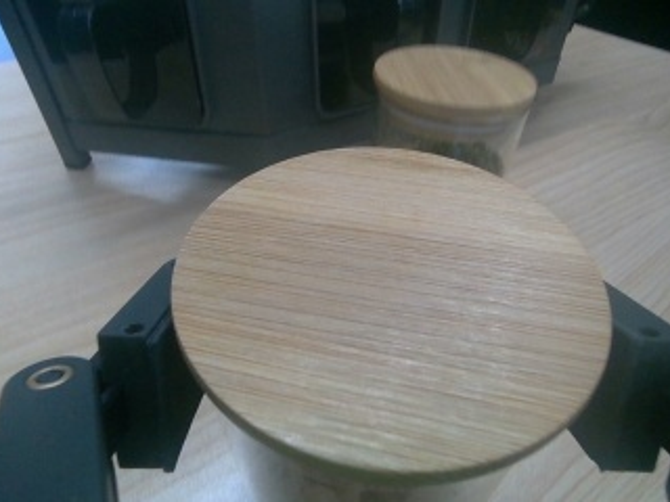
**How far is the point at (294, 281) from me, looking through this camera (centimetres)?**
6.5 cm

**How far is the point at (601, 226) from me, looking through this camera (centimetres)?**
25.6 cm

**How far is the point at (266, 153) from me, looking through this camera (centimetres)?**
24.8 cm

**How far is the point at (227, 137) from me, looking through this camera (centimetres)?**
24.6 cm

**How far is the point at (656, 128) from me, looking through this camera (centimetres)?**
35.0 cm

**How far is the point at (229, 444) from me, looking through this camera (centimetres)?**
15.9 cm

